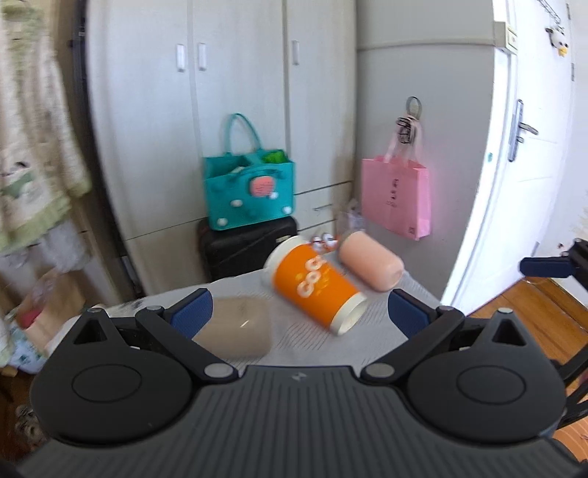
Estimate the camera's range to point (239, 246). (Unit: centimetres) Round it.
89cm
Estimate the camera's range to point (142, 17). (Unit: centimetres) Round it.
57cm
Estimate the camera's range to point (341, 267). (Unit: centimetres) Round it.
47cm
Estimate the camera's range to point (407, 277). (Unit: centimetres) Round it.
45cm
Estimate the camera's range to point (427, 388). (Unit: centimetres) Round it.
5cm
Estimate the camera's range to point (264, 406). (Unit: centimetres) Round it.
5cm
